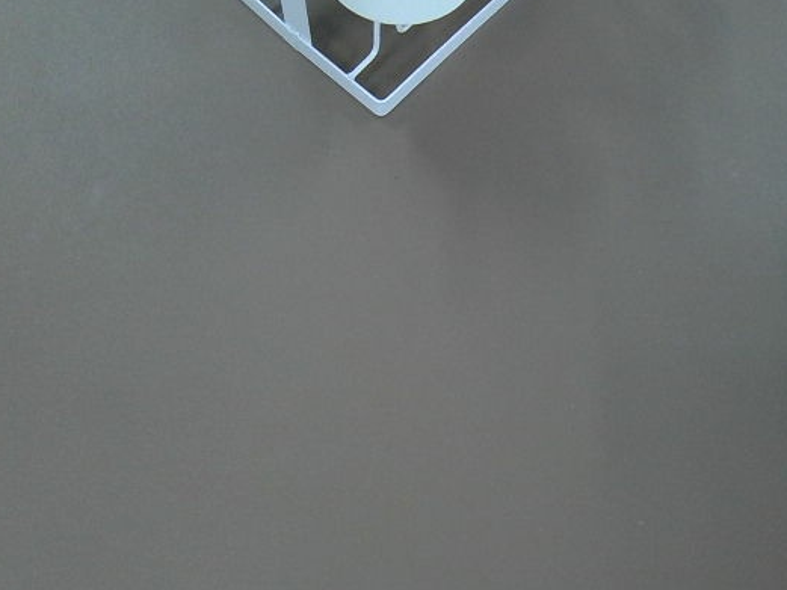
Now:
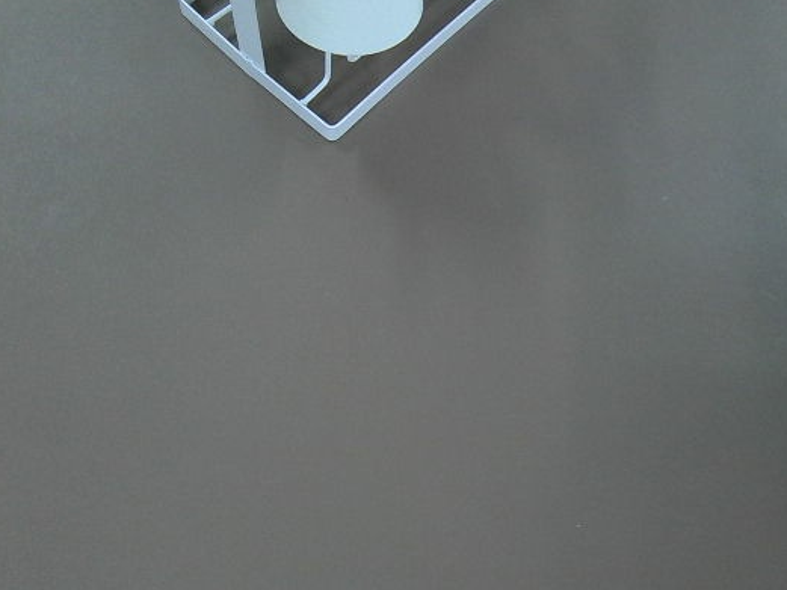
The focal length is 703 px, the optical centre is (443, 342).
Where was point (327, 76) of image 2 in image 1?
[375, 47]
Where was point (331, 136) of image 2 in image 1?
[380, 111]
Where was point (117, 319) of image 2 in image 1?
[162, 302]
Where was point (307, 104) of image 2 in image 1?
[355, 78]
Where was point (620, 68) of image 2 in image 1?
[686, 34]
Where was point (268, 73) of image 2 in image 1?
[314, 45]
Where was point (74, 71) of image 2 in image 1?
[118, 47]
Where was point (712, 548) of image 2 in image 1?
[782, 549]
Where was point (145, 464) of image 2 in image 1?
[191, 451]
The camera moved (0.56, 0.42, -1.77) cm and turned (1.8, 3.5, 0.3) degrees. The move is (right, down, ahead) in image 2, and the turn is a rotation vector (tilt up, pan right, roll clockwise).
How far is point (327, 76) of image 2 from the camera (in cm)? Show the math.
In image 1: (375, 47)
Lens distortion: small
Corrected for the turn = (375, 47) rotated by (-1.8, -3.5, -0.3) degrees = (331, 71)
Disparity in y = 71 − 76 = -5 px, too small to triangulate
Depth ≈ 42.1 cm
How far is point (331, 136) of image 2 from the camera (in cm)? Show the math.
In image 1: (380, 111)
Lens distortion: small
Corrected for the turn = (380, 111) rotated by (-1.8, -3.5, -0.3) degrees = (336, 134)
Disparity in x = 336 − 331 = 5 px, too small to triangulate
Depth ≈ 41.9 cm
